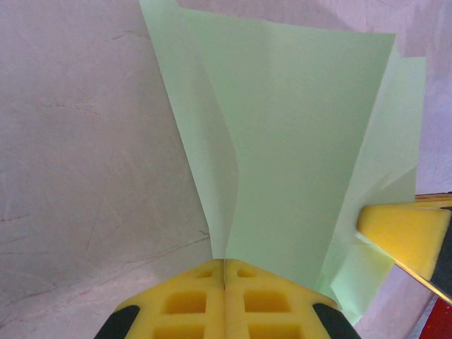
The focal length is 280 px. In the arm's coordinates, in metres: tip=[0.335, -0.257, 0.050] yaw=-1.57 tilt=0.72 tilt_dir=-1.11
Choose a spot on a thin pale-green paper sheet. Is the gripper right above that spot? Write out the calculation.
Thin pale-green paper sheet: pixel (299, 118)
Where the gripper would land: (179, 246)
Offset right in the picture ~ 0.067 m
Offset up in the picture ~ 0.053 m
Picture right, in the arm's axes = (cos(yaw), sin(yaw)) = (cos(-1.57), sin(-1.57)) = (0.001, -1.000)
Picture up, in the arm's axes = (-sin(yaw), cos(yaw)) = (1.000, 0.001)
Move = offset right * picture right + offset up * picture up = 0.067 * (0.001, -1.000) + 0.053 * (1.000, 0.001) = (0.053, -0.067) m
New position = tip + move = (0.335, -0.257) + (0.053, -0.067) = (0.388, -0.324) m
Distance to move = sqrt(0.053**2 + (-0.067)**2) = 0.085 m
Lined up (within 0.02 m)? 0.085 >= 0.02, so no
